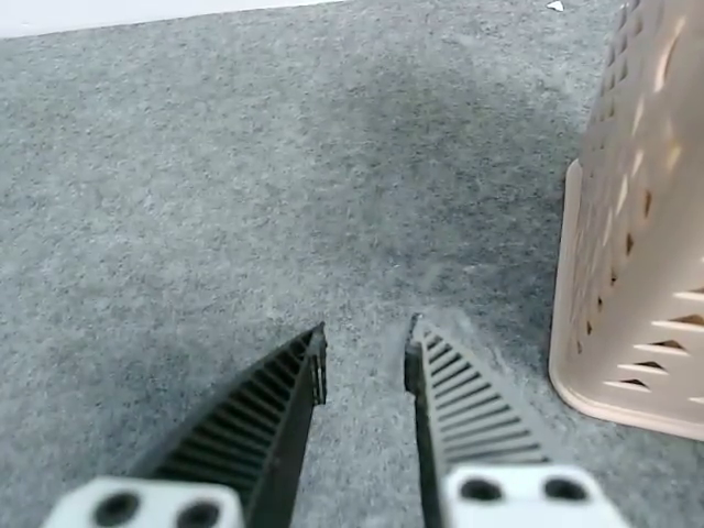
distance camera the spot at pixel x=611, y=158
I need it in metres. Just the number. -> 0.167
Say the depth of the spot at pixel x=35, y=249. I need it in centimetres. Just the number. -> 29.2
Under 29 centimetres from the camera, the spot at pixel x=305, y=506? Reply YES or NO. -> YES
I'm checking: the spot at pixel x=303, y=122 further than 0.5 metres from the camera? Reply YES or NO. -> NO
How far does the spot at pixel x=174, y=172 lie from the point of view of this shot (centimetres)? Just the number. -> 31.1
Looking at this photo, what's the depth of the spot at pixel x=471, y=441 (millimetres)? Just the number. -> 89
